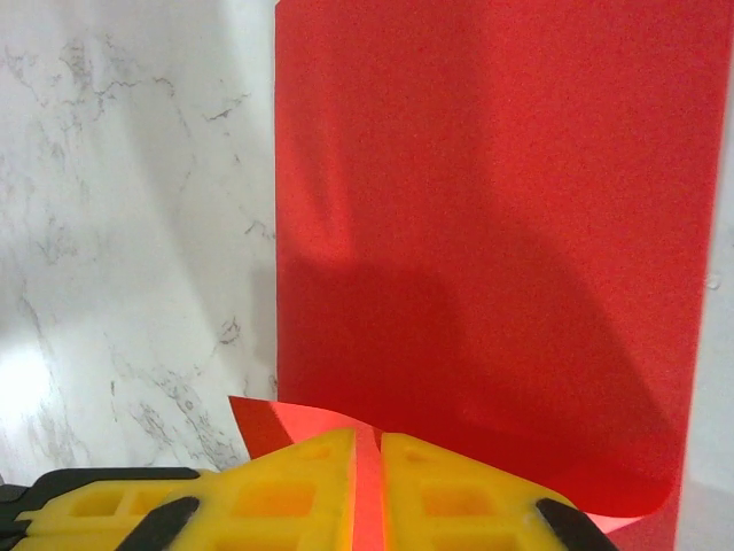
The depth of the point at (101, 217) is 8.6 inches.
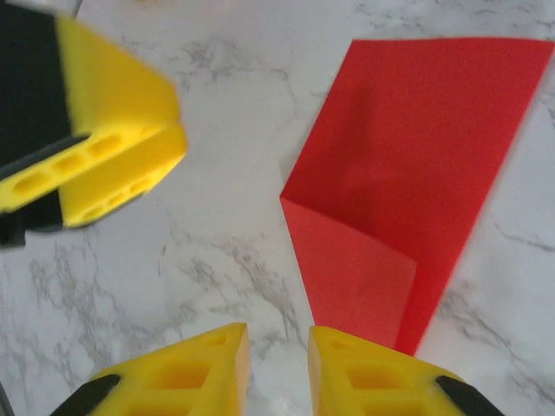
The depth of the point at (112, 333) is 10.3 inches.
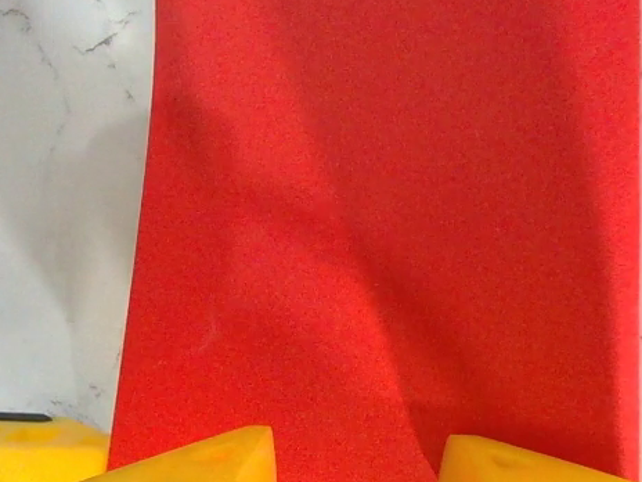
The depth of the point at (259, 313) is 4.4 inches.
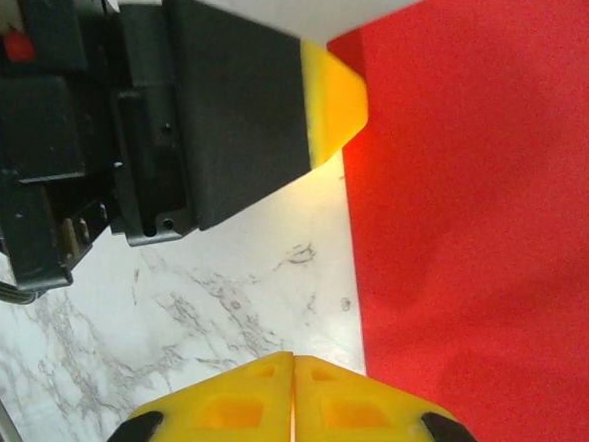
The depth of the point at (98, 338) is 9.9 inches.
